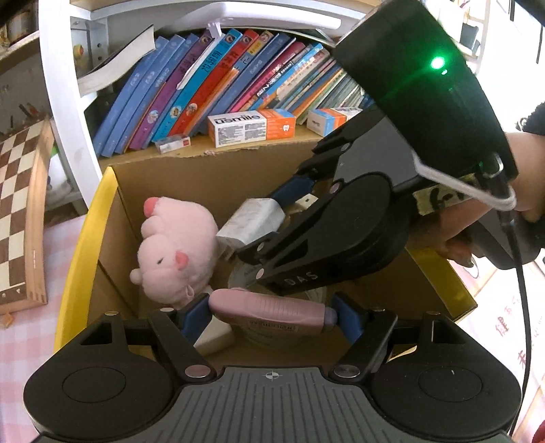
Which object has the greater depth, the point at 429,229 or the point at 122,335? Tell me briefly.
the point at 429,229
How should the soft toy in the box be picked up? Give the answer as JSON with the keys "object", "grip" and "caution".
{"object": "pink plush toy", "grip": "squeeze gently around the middle of the body", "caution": "lift it clear of the box wall and the items beside it"}
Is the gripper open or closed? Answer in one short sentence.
It is open, with its two fingers apart and a pink object between the tips.
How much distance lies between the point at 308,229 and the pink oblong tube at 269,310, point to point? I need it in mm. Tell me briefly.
That's roughly 47 millimeters.
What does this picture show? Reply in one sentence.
A black hand-held gripper reaches into an open cardboard box with yellow edges that holds a pink plush toy and other items, with a row of books on a shelf behind it.
